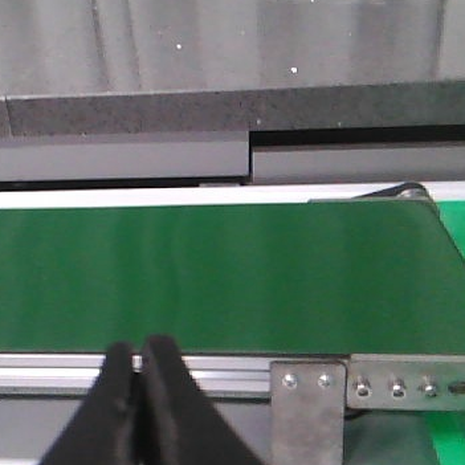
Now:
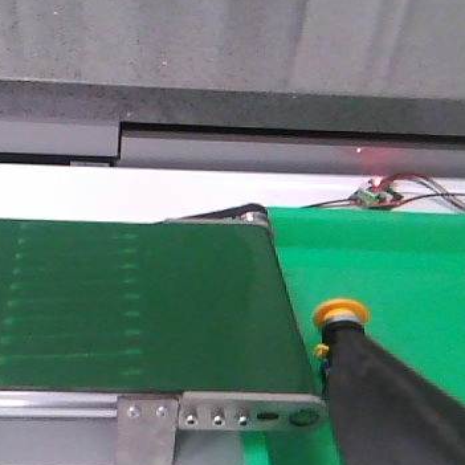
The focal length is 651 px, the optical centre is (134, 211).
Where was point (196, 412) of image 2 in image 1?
[369, 381]
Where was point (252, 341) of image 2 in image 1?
[430, 307]
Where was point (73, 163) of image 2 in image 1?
[202, 185]
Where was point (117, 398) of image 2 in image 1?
[269, 364]
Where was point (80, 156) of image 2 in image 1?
[208, 178]
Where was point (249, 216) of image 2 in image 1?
[407, 193]
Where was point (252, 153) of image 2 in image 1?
[399, 159]
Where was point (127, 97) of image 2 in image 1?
[256, 102]
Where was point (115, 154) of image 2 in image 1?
[246, 172]
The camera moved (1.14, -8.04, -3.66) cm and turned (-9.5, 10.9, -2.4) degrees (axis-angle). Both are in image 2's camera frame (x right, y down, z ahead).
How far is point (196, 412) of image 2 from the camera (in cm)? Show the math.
Match in image 1: (369, 381)
Lens distortion: small
Corrected for the turn = (369, 381) rotated by (9.5, -10.9, 2.4) degrees = (227, 271)
Parallax in y = 271 - 412 = -141 px
Pixels from centre = 271 - 211 = 60 px
Depth = (focal length · move down - pixels from centre · move ahead) / parallax = (651 · (-8.04) - 60 · (-3.66)) / (-141) = (-5234.04 - (-219.6)) / (-141) = -5014.44 / (-141) = 35.6 cm
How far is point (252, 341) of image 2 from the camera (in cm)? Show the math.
Match in image 1: (430, 307)
Lens distortion: small
Corrected for the turn = (430, 307) rotated by (9.5, -10.9, 2.4) degrees = (287, 204)
Parallax in y = 204 - 341 = -137 px
Pixels from centre = 204 - 211 = -7 px
Depth = (focal length · move down - pixels from centre · move ahead) / parallax = (651 · (-8.04) - (-7) · (-3.66)) / (-137) = (-5234.04 - 25.62) / (-137) = -5259.66 / (-137) = 38.4 cm
